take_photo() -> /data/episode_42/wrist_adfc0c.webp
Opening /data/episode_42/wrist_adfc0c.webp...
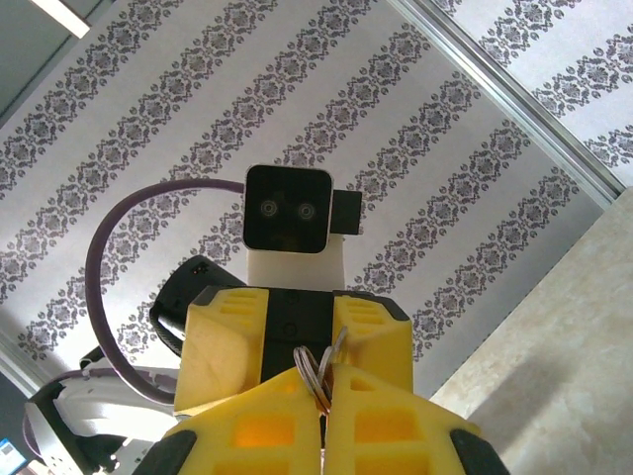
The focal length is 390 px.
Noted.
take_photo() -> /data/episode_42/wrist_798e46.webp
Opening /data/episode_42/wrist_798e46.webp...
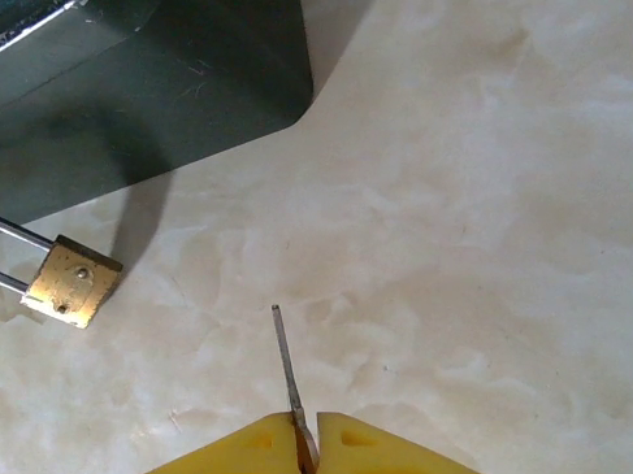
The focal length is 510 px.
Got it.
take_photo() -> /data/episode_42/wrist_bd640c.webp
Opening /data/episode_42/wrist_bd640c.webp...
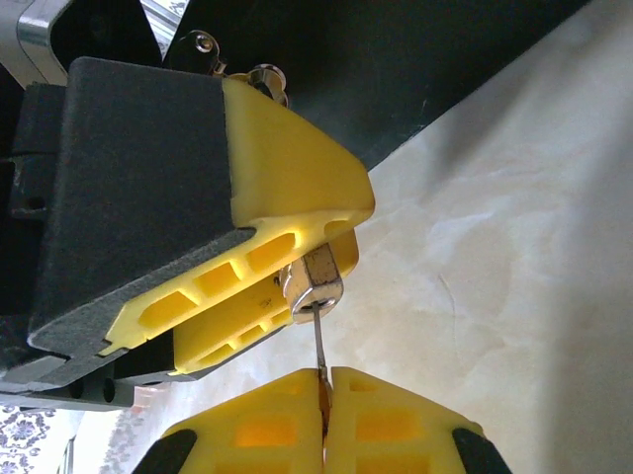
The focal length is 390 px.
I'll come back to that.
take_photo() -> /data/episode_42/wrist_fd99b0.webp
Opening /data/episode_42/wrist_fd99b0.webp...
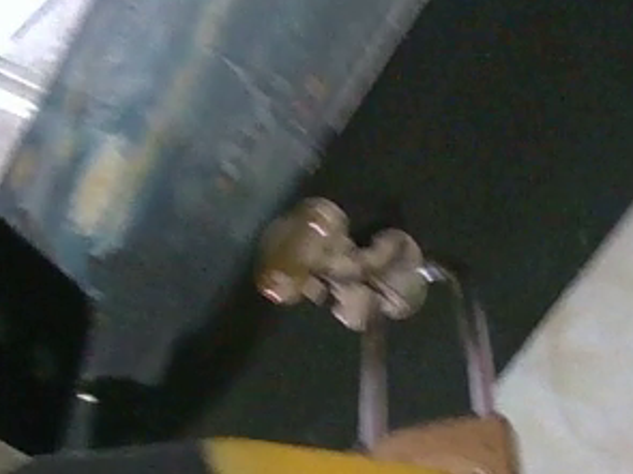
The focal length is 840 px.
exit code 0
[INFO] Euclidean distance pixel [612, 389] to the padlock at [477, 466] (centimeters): 7.8
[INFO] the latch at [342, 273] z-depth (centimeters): 16.5
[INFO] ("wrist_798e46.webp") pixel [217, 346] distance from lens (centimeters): 17.2
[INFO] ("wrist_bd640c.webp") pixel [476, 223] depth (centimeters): 10.6
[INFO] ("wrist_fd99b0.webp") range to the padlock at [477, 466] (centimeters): 12.3
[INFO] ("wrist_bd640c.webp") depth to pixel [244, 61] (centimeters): 11.1
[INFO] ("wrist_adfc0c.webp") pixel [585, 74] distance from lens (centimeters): 59.5
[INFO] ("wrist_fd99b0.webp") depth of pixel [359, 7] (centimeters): 16.1
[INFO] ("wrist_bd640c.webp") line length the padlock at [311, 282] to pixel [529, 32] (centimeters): 9.3
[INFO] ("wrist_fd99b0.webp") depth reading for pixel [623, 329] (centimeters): 19.1
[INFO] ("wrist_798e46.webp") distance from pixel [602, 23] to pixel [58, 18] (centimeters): 12.7
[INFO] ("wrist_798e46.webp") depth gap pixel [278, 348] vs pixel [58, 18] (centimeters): 6.5
